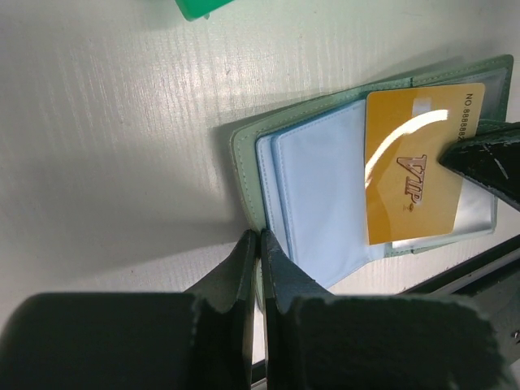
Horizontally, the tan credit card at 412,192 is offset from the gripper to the right.
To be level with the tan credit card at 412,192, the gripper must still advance 2.8 centimetres.
